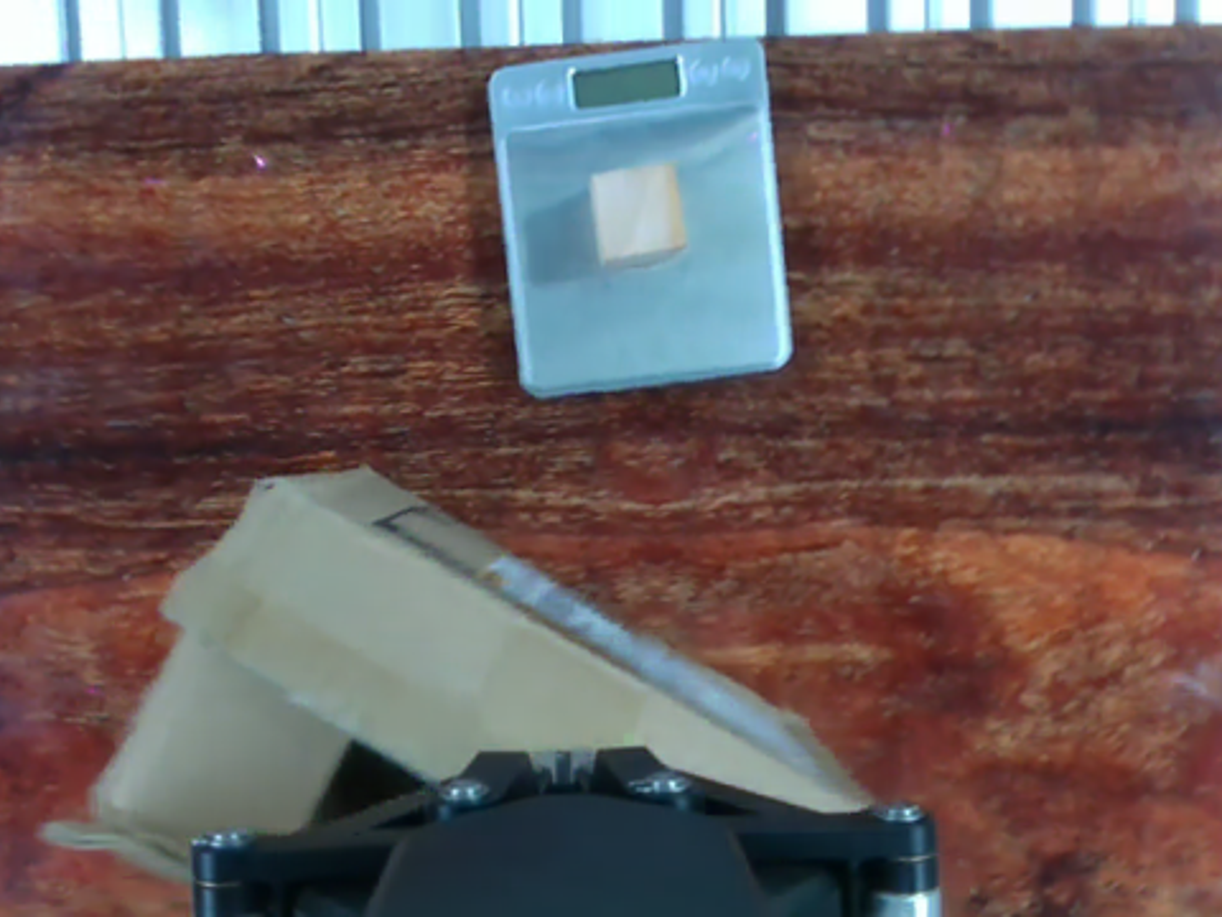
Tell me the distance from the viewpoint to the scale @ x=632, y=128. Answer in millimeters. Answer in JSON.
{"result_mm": 442}
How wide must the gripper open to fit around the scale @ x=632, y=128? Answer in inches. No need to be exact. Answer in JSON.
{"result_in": 4}
